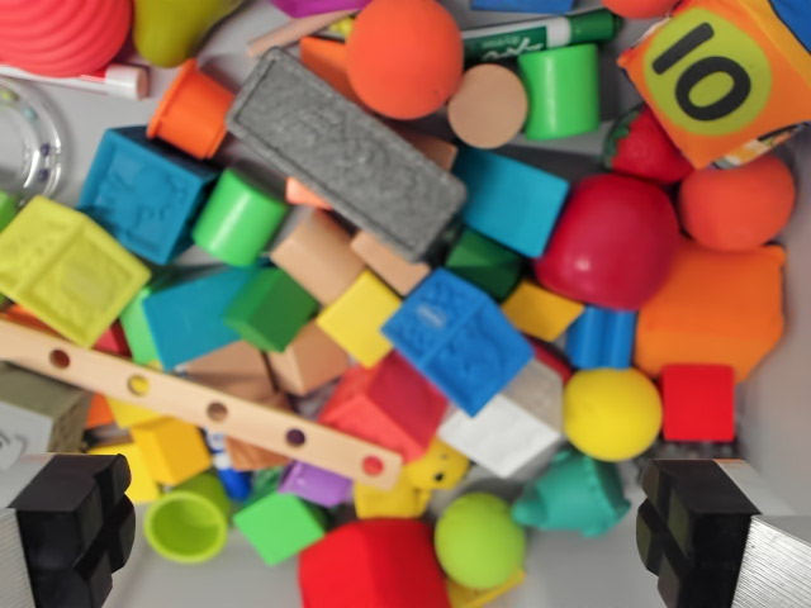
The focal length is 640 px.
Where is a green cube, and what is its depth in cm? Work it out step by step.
Position in the image: (279, 522)
Edge pixels: (251, 542), (311, 504)
Span in the image = √((311 - 251)² + (542 - 504)²) = 71 px
Physical span ≈ 5.2 cm
Distance from the camera = focal length · physical span / span in the image = 640 · 5.2 / 71 = 46.9 cm
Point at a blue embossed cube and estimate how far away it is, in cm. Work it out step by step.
Position in the image: (458, 336)
Edge pixels: (412, 292), (506, 386)
Span in the image = √((506 - 412)² + (386 - 292)²) = 133 px
Physical span ≈ 7.8 cm
Distance from the camera = focal length · physical span / span in the image = 640 · 7.8 / 133 = 37.5 cm
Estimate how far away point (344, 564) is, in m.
0.434
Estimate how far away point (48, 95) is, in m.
0.393
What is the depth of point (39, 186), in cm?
40.6
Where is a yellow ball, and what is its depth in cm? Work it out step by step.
Position in the image: (612, 413)
Edge pixels: (563, 414), (662, 414)
Span in the image = 662 - 563 = 99 px
Physical span ≈ 6.1 cm
Distance from the camera = focal length · physical span / span in the image = 640 · 6.1 / 99 = 39.4 cm
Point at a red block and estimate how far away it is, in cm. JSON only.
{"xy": [368, 564], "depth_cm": 42.5}
